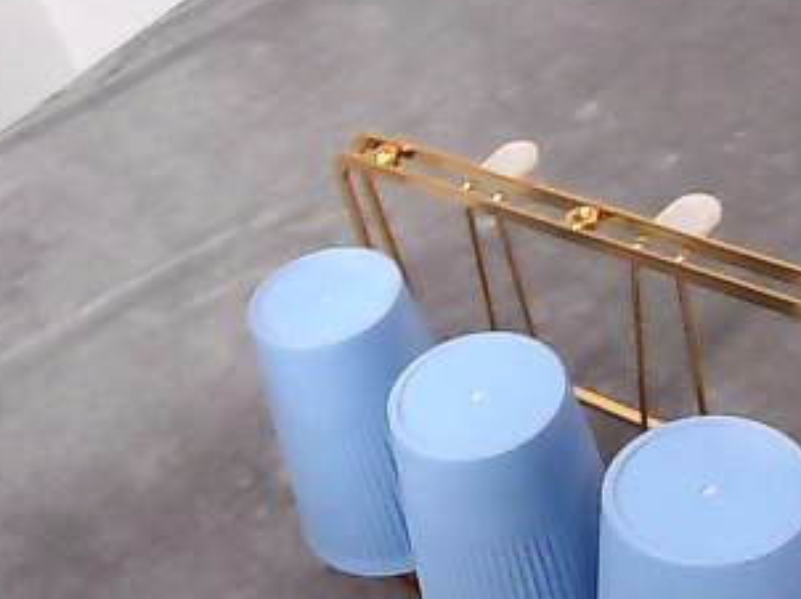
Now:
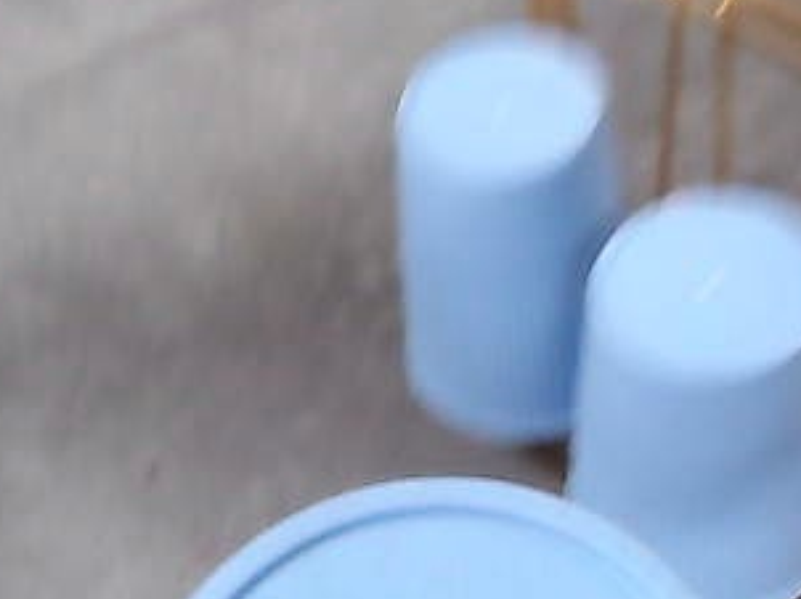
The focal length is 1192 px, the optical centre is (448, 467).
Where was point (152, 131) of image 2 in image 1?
[103, 393]
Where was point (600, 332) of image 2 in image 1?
[400, 450]
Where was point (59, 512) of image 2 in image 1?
out of view
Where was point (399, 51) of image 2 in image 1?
hidden
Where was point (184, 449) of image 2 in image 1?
out of view
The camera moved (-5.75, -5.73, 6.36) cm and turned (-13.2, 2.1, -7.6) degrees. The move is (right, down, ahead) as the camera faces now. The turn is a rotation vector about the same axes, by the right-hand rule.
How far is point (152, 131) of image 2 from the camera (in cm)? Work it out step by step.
Match in image 1: (103, 393)
Lens distortion: small
With the camera's turn undone = (103, 393) rotated by (13.2, -2.1, 7.6) degrees = (70, 55)
Disparity in x = 70 - 152 = -82 px
Pixels from centre = 70 - 448 = -378 px
Depth = (focal length × move right - pixels from centre × move ahead) / disparity = (1192 × (-5.75) - (-378) × 6.36) / (-82) = (-6854 - (-2404.08)) / (-82) = -4449.92 / (-82) = 54.3 cm
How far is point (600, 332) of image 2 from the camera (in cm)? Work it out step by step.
Match in image 1: (400, 450)
Lens distortion: small
With the camera's turn undone = (400, 450) rotated by (13.2, -2.1, 7.6) degrees = (375, 160)
Disparity in x = 375 - 600 = -225 px
Pixels from centre = 375 - 448 = -73 px
Depth = (focal length × move right - pixels from centre × move ahead) / disparity = (1192 × (-5.75) - (-73) × 6.36) / (-225) = (-6854 - (-464.28)) / (-225) = -6389.72 / (-225) = 28.4 cm
